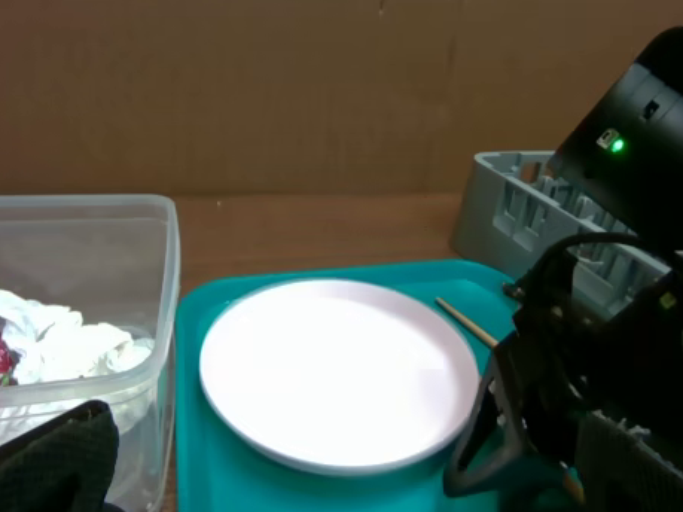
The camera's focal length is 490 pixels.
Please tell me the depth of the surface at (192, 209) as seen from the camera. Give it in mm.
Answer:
566 millimeters
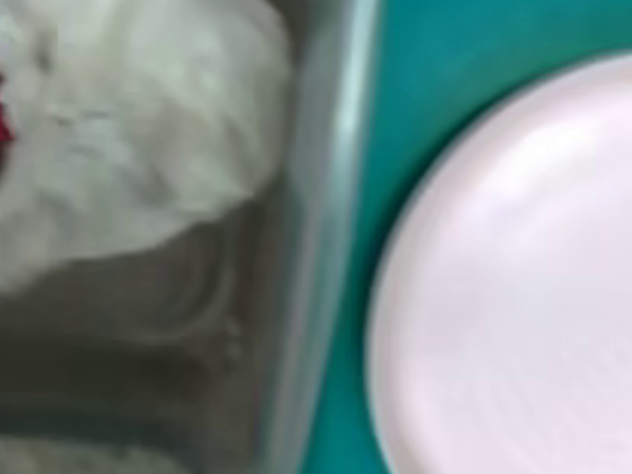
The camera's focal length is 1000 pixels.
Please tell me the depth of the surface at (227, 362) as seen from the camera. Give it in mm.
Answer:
315 millimeters
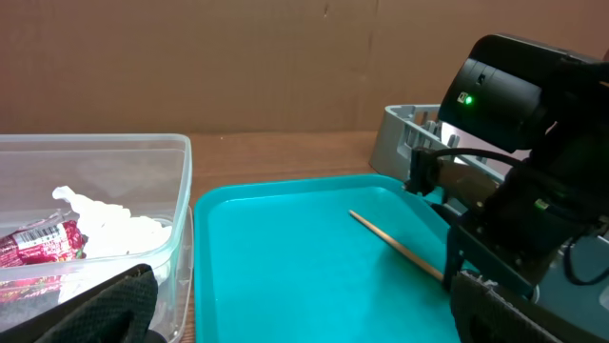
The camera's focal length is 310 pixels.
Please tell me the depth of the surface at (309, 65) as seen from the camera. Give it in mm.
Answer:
580 millimeters
